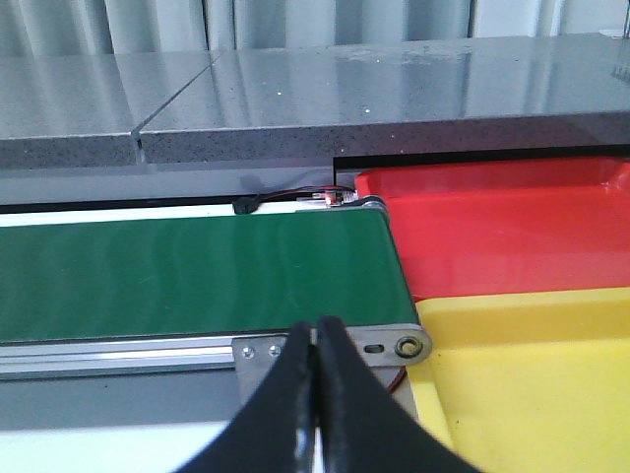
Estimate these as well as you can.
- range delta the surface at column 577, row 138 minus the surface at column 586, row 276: 11.3 cm
